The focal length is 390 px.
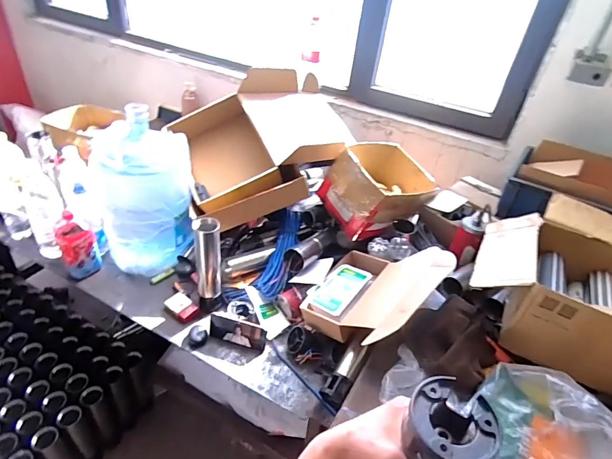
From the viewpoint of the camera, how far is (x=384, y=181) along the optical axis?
5.021ft

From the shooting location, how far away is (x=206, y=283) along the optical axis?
3.665 ft

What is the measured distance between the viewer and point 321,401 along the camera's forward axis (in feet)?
3.169

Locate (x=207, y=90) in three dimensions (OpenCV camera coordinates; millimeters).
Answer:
(-488, -690, 1946)

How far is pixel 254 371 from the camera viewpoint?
3.365 feet

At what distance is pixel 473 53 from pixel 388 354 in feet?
3.981

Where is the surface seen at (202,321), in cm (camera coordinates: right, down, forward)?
(-29.0, 25.8, 110.3)

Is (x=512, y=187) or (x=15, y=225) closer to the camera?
(x=512, y=187)

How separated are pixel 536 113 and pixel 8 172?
182.0 centimetres

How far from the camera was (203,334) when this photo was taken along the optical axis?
107.2cm

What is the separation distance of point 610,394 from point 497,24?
4.049 feet

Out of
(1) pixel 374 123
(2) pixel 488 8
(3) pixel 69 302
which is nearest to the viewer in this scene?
(2) pixel 488 8

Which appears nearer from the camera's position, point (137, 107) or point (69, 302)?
point (137, 107)

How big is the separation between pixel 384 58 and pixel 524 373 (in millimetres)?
1346

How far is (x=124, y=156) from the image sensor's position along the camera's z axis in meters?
1.101

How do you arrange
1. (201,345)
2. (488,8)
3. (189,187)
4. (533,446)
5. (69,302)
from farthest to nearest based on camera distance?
(69,302)
(488,8)
(189,187)
(201,345)
(533,446)

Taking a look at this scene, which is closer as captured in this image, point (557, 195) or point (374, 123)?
point (557, 195)

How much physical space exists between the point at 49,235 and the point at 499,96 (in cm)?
168.7

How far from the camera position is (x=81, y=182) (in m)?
1.223

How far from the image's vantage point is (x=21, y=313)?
4.782ft

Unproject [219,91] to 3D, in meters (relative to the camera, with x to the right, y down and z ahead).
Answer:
(-0.430, -0.687, 1.943)

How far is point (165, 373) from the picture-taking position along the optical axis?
154.8cm

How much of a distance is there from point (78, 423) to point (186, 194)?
78.3cm
